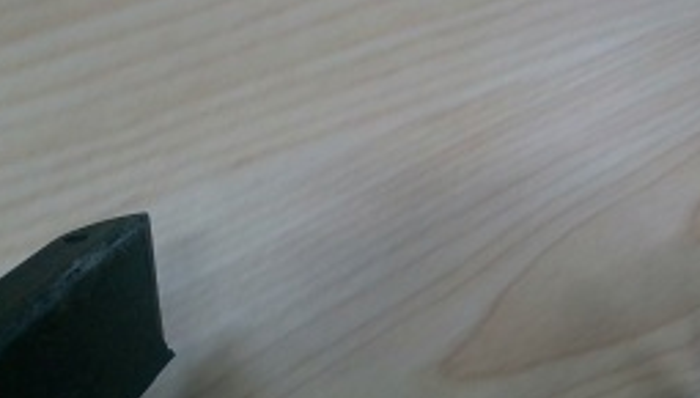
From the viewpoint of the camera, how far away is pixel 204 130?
0.427ft

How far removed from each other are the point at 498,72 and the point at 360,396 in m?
0.08

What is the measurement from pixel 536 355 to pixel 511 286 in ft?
0.04

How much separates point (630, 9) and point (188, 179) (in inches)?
4.38

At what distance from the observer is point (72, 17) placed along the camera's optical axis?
0.15 metres

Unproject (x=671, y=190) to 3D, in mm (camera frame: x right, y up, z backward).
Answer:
(66, 2, -118)

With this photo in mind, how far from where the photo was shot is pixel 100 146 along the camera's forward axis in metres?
0.13

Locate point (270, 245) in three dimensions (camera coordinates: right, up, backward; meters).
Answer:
(-0.015, -0.009, -0.117)

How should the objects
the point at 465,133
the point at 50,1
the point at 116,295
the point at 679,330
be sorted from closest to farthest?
the point at 116,295, the point at 679,330, the point at 465,133, the point at 50,1

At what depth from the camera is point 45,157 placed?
0.422 ft

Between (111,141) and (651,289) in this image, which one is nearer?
(651,289)

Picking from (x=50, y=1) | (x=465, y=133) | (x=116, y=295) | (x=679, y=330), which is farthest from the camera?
(x=50, y=1)

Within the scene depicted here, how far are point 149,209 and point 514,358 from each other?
0.08 meters

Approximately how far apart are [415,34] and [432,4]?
0.035ft

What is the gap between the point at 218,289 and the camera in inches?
4.45

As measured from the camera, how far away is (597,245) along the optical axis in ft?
0.37

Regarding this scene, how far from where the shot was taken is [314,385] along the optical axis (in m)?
0.10

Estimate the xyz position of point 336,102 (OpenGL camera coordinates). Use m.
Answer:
(-0.003, 0.021, -0.132)

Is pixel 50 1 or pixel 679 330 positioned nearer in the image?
pixel 679 330

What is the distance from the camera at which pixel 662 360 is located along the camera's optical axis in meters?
0.10

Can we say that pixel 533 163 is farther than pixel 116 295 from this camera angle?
Yes

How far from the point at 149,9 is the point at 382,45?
0.188 ft

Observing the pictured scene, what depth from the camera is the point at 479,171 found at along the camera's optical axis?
12.2 cm
